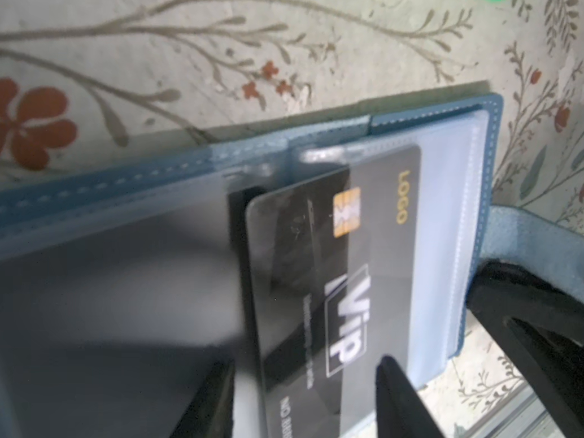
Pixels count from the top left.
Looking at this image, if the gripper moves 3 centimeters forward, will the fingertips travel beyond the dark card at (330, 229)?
yep
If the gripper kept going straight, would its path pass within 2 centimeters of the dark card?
nope
